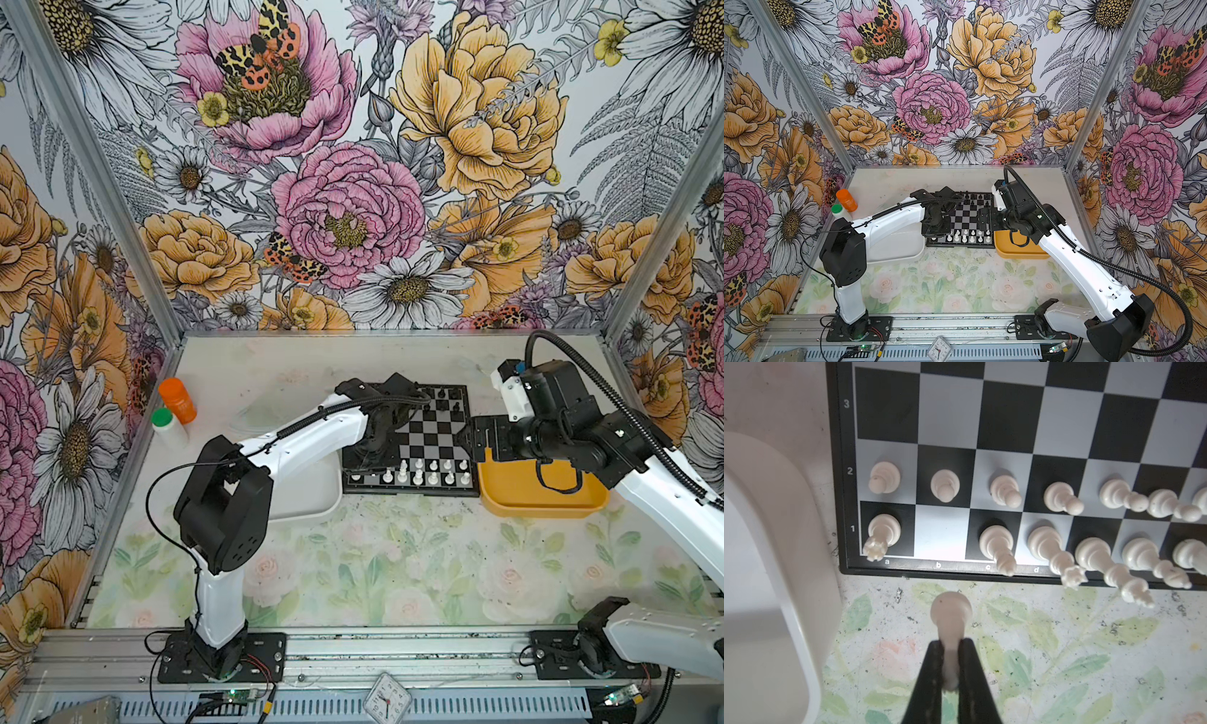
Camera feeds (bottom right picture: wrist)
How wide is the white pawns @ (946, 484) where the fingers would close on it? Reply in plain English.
Somewhere near 0.016m.
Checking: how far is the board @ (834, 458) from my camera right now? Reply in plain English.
0.132m, roughly.
